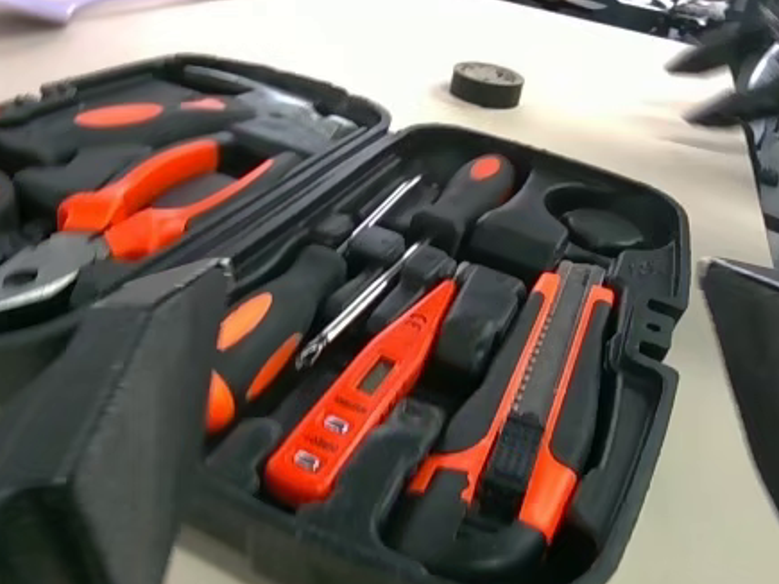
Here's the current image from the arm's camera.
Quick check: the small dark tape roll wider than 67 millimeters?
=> Nope
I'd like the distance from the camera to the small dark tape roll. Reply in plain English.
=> The distance from the camera to the small dark tape roll is 470 millimeters.
